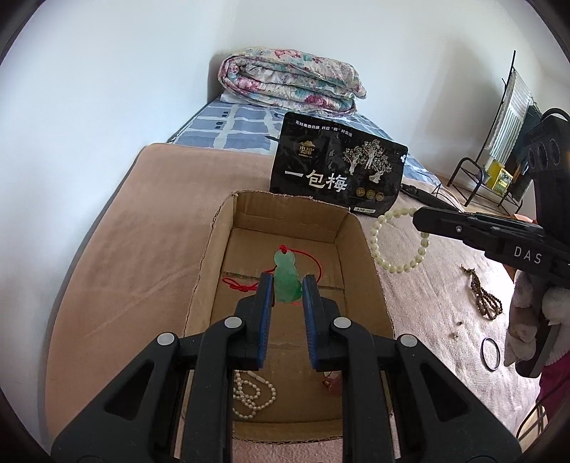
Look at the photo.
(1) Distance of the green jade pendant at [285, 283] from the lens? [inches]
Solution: About 5 inches.
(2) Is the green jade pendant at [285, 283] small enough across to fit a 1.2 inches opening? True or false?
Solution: True
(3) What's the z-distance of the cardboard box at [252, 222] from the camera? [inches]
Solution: The depth is 12 inches.
